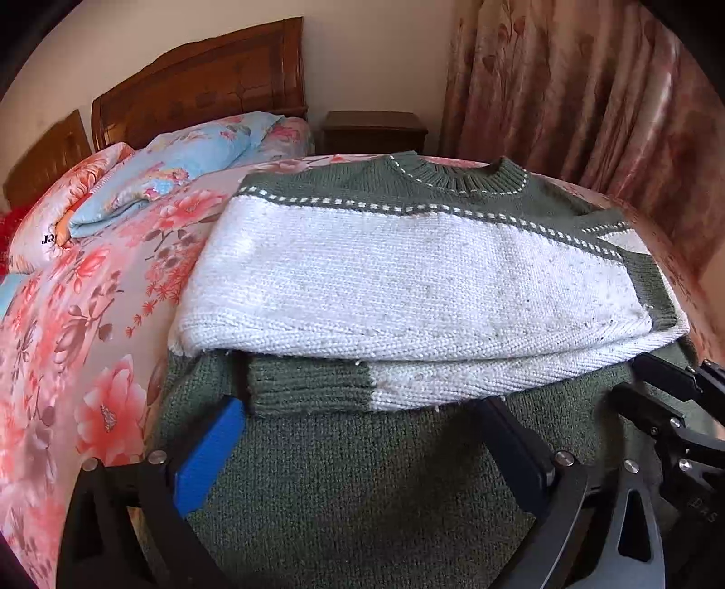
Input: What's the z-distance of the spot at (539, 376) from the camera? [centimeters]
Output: 11.1 cm
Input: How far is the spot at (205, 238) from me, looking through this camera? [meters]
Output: 0.196 m
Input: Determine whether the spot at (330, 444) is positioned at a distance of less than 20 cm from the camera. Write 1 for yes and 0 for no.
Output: 1
